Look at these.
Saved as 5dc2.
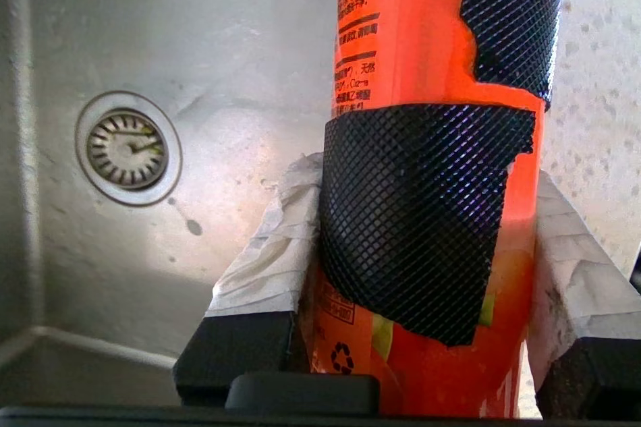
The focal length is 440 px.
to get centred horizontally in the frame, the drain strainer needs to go right.
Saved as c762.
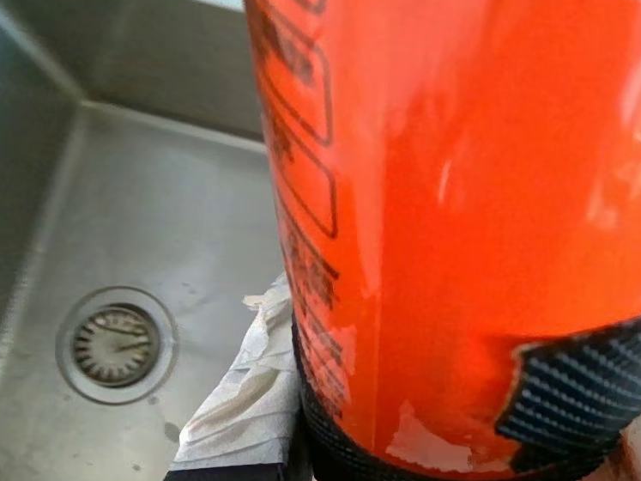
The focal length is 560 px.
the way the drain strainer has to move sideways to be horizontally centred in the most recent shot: right.
